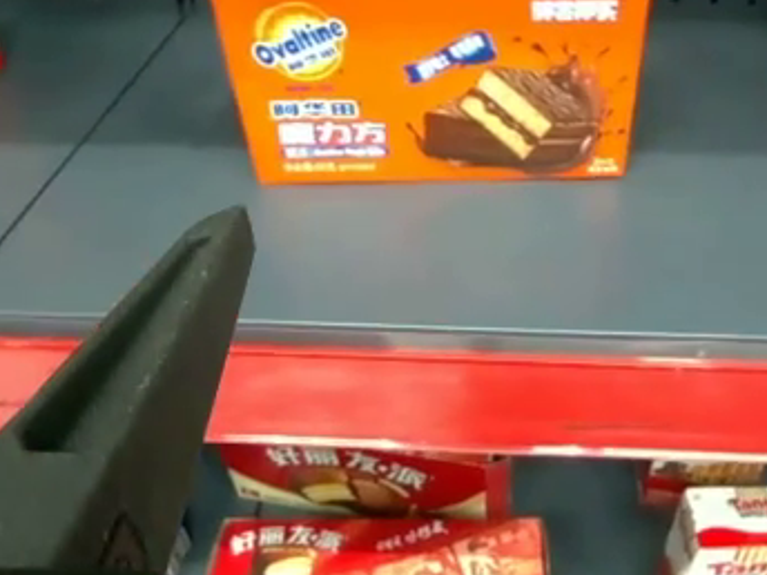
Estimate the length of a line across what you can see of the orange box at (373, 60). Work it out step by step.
Physical span ≈ 18.1 cm
Edges: (227, 63), (639, 55)
Span in the image = sqrt((639 - 227)^2 + (63 - 55)^2) = 412 px
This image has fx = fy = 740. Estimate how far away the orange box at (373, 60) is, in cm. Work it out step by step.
Distance = focal length * physical span / span in the image = 740 * 18.1 / 412 = 32.5 cm
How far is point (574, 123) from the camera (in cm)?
34.5
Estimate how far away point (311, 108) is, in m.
0.34
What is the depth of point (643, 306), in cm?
29.3
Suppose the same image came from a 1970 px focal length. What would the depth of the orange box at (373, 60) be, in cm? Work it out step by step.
Distance = focal length * physical span / span in the image = 1970 * 18.1 / 412 = 86.5 cm
